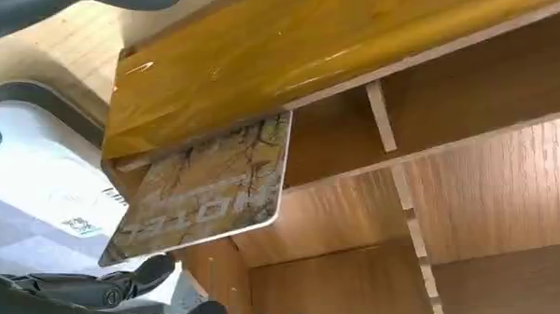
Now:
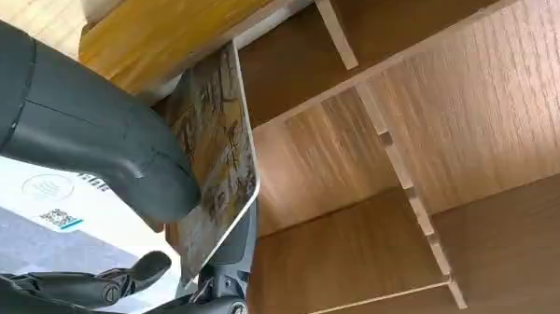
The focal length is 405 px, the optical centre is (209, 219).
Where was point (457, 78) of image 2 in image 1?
[474, 153]
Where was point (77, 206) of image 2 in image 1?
[97, 216]
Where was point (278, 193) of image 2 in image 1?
[290, 229]
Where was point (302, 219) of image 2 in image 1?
[312, 255]
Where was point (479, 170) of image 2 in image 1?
[484, 232]
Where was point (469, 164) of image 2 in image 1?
[476, 226]
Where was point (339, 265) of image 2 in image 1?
[342, 305]
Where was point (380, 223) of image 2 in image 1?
[385, 271]
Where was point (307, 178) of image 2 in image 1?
[321, 221]
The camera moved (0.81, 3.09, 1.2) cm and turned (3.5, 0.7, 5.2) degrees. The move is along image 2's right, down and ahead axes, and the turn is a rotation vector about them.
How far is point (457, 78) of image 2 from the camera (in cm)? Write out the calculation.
Match in image 1: (474, 153)
Lens distortion: small
With the camera's turn undone = (474, 153) rotated by (-3.5, -0.7, -5.2) degrees = (459, 156)
Parallax in y = 156 - 78 = 78 px
Pixels from centre = 156 - 219 = -63 px
Depth = (focal length * move down - pixels from centre * move ahead) / parallax = (405 * 3.09 - (-63) * 1.2) / 78 = (1251.45 - (-75.6)) / 78 = 1327.05 / 78 = 17.0 cm
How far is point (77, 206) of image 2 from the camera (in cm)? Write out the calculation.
Match in image 1: (97, 216)
Lens distortion: small
With the camera's turn undone = (97, 216) rotated by (-3.5, -0.7, -5.2) degrees = (93, 251)
Parallax in y = 251 - 206 = 45 px
Pixels from centre = 251 - 219 = 32 px
Depth = (focal length * move down - pixels from centre * move ahead) / parallax = (405 * 3.09 - 32 * 1.2) / 45 = (1251.45 - 38.4) / 45 = 1213.05 / 45 = 27.0 cm
